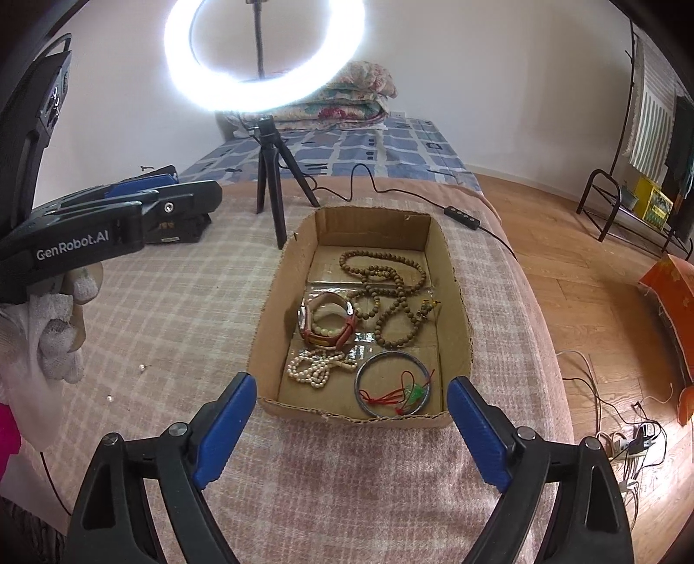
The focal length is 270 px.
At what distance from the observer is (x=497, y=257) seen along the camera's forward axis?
36.4 cm

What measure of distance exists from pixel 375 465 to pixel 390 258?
25.1 cm

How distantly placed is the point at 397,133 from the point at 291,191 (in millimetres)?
722

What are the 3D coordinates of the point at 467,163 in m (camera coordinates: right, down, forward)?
(0.757, -0.883, 1.422)

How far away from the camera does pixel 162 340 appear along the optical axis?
0.913 ft

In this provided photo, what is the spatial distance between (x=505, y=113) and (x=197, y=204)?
1.777 metres

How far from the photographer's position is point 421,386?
233mm

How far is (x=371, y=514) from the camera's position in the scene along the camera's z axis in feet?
0.542

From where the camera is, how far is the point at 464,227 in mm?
422

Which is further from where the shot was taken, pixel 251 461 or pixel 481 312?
pixel 481 312

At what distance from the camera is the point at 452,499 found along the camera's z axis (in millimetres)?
166

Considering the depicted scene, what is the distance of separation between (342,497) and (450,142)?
1.744m

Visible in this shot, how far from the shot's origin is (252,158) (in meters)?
0.743

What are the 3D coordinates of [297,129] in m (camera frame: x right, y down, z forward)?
(-0.223, -0.751, 0.977)

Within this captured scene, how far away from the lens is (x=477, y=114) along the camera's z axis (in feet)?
3.796

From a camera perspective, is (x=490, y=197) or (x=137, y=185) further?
(x=490, y=197)

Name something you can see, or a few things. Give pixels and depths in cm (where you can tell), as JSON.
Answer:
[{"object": "pale bracelet", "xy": [323, 329]}, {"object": "cardboard box", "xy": [451, 277], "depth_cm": 25.9}]

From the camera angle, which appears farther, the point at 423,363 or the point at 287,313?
the point at 287,313
